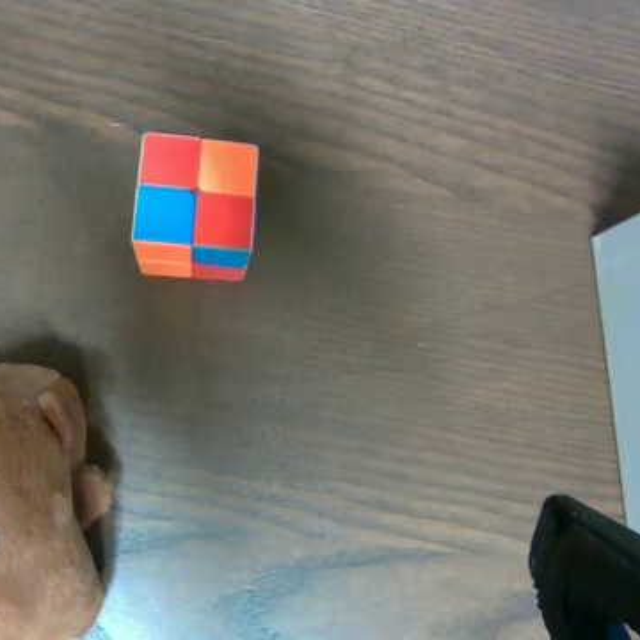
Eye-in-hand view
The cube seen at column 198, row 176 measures 1.9 in across.
